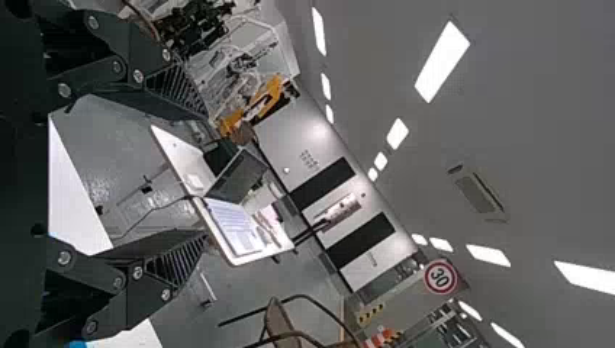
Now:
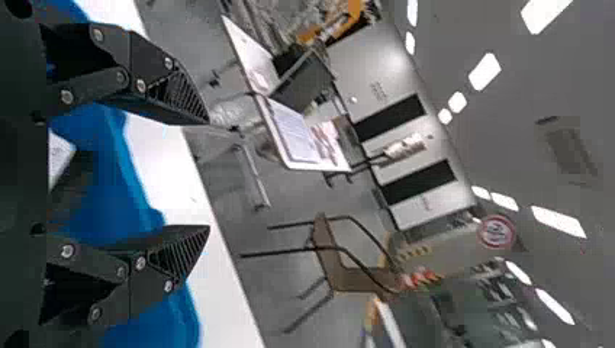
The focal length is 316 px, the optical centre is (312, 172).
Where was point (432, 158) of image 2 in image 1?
[369, 214]
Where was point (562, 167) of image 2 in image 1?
[478, 207]
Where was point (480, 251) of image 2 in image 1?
[432, 297]
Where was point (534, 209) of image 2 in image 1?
[467, 247]
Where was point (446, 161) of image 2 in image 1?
[382, 214]
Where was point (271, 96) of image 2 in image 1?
[208, 194]
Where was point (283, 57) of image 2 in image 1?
[214, 151]
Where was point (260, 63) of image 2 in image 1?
[193, 163]
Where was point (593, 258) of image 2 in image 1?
[524, 284]
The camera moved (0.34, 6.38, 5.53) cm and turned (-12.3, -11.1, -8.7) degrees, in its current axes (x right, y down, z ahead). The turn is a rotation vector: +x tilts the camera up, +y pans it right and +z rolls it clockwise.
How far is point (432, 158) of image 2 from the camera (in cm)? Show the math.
In image 1: (369, 214)
Lens distortion: small
With the camera's turn undone = (369, 214) rotated by (12.3, 11.1, 8.7) degrees = (432, 160)
Parallax in y = 160 - 158 = 2 px, too small to triangulate
Depth by eye ≈ 918.4 cm
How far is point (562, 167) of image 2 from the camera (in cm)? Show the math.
In image 1: (478, 207)
Lens distortion: small
With the camera's turn undone = (478, 207) rotated by (12.3, 11.1, 8.7) degrees = (561, 172)
Parallax in y = 172 - 167 = 5 px, too small to triangulate
Depth by eye ≈ 366.3 cm
